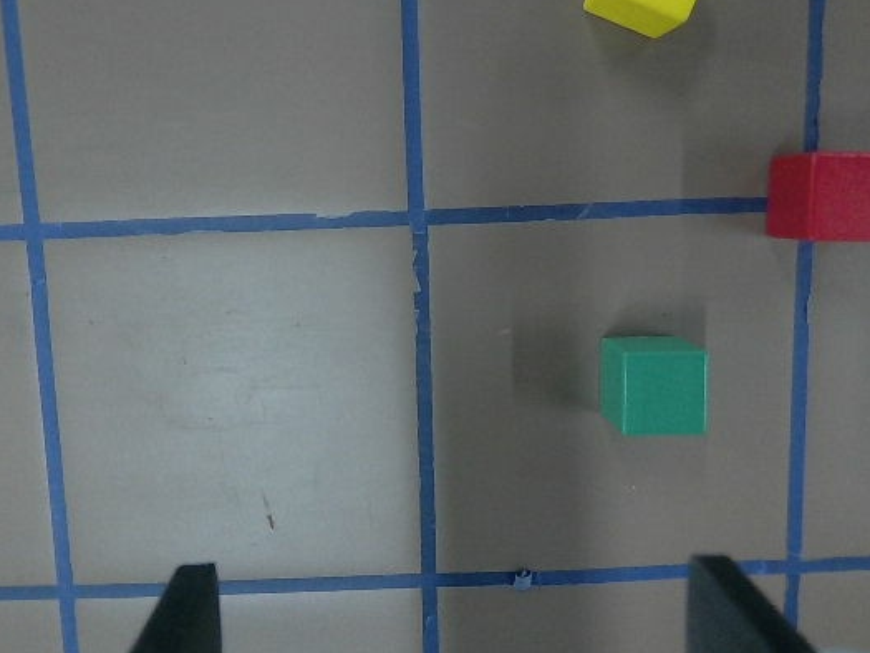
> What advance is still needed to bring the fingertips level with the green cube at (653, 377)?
27.9 cm
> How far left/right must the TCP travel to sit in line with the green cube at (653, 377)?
right by 13.7 cm
